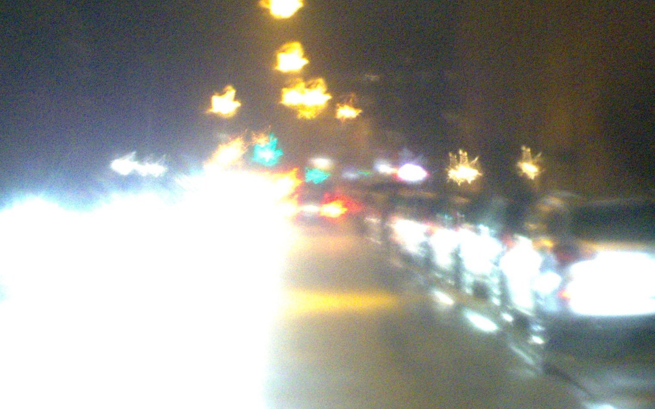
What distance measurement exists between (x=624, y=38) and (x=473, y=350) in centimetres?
4016

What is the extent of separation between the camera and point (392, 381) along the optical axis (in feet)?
40.4

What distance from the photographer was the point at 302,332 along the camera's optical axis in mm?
16568

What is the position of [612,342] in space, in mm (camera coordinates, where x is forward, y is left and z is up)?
(13508, -2522, -1215)

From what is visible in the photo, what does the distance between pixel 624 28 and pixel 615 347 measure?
40757 mm

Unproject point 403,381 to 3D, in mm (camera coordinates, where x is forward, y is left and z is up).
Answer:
(12256, -608, -1408)

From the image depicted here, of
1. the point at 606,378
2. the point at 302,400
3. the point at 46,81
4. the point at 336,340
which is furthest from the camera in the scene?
the point at 46,81

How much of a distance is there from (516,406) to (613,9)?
145 ft

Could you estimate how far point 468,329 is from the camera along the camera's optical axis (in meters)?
16.7

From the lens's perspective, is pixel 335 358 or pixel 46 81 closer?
pixel 335 358

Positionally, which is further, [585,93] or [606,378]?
[585,93]

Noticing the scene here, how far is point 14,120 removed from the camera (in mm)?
51975

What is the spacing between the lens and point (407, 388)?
11.8 metres

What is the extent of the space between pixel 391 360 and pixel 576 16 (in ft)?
180

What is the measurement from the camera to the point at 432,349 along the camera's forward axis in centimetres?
1494

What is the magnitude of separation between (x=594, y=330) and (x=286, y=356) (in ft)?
9.22

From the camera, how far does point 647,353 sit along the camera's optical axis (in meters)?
13.5

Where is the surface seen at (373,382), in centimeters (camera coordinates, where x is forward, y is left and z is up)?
(1211, -37, -141)

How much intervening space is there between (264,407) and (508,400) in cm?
179

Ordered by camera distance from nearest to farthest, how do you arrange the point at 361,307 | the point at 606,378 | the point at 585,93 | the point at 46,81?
the point at 606,378 < the point at 361,307 < the point at 46,81 < the point at 585,93

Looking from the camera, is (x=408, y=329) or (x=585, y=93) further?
(x=585, y=93)

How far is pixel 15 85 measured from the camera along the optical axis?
51988 mm

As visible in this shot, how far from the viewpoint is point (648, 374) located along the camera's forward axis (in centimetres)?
1333
